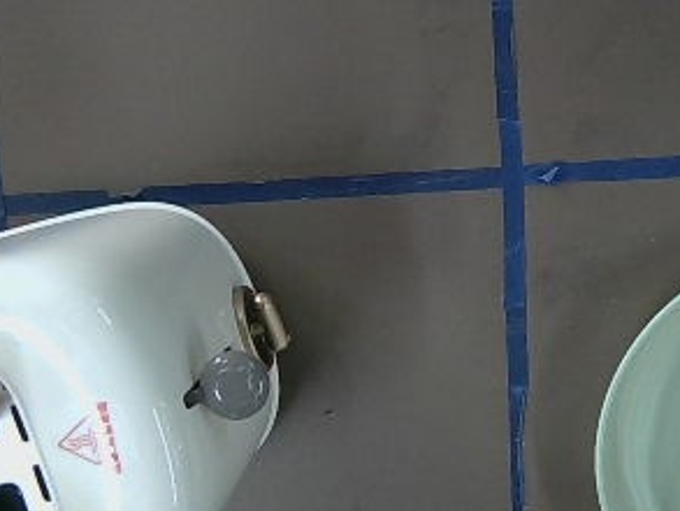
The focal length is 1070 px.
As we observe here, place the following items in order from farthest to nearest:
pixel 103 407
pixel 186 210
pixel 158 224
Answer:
pixel 186 210
pixel 158 224
pixel 103 407

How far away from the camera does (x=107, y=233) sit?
1.397 ft

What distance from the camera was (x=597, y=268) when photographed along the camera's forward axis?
0.504 m

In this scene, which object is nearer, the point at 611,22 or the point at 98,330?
the point at 98,330

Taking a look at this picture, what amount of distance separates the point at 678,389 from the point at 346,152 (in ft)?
0.641

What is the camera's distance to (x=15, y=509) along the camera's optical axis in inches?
14.97

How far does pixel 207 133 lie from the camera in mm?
510

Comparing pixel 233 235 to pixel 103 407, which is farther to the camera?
pixel 233 235

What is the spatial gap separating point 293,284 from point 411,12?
0.140 metres

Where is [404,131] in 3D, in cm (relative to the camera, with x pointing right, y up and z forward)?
(3.1, 5.8, 50.2)

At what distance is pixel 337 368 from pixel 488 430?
0.263 feet

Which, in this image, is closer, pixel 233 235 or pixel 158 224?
pixel 158 224

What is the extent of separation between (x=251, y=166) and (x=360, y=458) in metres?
0.153

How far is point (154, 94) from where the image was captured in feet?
1.672

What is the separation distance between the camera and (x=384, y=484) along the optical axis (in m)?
0.532

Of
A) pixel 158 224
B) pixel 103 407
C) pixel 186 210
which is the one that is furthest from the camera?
pixel 186 210

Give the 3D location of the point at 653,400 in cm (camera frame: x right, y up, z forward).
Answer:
(15.0, -7.0, 50.5)

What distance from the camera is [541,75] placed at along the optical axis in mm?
491

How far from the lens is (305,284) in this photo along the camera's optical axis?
0.518 metres

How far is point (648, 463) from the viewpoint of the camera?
1.677 feet

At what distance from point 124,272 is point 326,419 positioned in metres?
0.175

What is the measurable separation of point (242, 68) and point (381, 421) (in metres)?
0.182

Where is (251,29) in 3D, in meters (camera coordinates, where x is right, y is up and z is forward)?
(-0.040, 0.105, 0.500)
